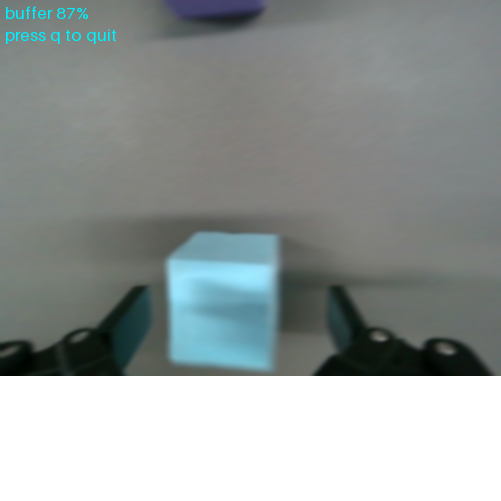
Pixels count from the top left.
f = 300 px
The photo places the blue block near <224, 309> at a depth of 15.6 centimetres.
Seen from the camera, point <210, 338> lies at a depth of 15.9 centimetres.
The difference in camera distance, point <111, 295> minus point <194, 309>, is 8.1 centimetres.
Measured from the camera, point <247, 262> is 15.7 centimetres away.
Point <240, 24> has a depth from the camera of 20.5 centimetres.
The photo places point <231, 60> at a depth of 20.9 centimetres.
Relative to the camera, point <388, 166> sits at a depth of 20.6 centimetres.
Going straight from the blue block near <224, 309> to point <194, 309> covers 1.6 centimetres.
